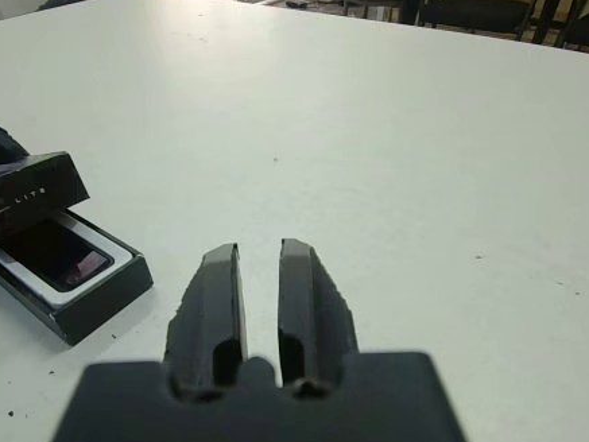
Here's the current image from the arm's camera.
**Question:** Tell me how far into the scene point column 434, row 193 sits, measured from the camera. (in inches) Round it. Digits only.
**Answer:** 11

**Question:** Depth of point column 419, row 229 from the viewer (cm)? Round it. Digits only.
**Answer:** 24

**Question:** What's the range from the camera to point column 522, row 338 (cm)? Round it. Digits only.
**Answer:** 18

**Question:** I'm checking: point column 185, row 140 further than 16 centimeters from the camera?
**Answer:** yes

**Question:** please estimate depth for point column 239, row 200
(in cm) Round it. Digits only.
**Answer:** 26

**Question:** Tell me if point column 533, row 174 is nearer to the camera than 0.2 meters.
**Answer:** no

